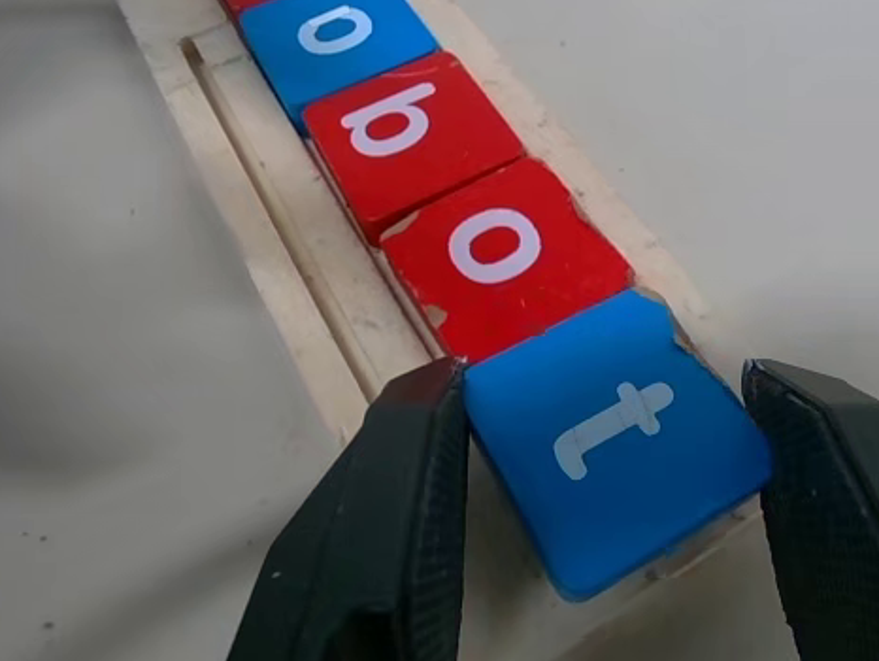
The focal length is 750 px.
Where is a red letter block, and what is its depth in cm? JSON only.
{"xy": [500, 259], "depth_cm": 11.7}
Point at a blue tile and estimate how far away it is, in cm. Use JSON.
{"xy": [617, 446], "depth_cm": 9.7}
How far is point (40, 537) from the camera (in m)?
0.109
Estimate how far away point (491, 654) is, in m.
0.094
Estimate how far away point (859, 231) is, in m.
0.131
